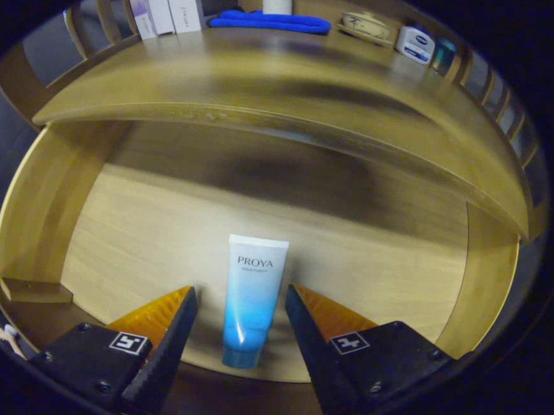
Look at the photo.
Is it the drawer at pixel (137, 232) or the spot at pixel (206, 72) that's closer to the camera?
The spot at pixel (206, 72)
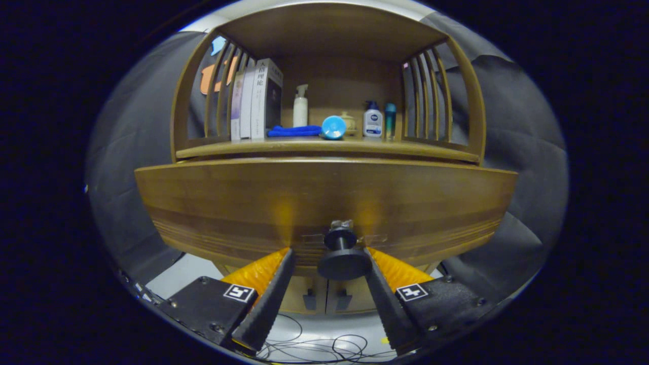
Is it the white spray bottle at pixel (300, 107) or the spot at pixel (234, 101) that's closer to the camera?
The spot at pixel (234, 101)
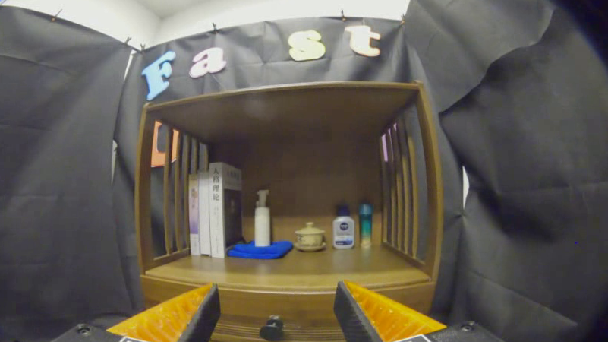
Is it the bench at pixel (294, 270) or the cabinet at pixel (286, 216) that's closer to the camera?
The bench
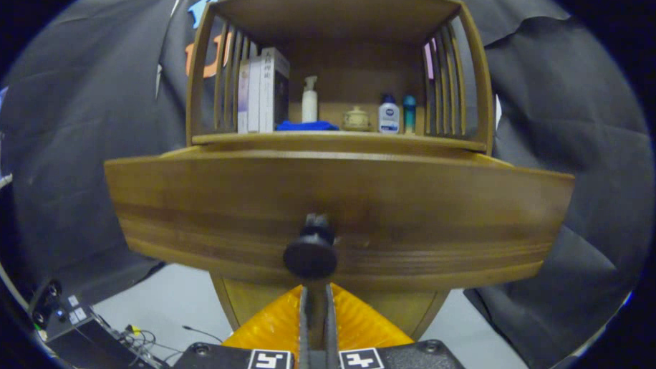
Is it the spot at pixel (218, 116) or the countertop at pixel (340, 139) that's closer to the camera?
The countertop at pixel (340, 139)
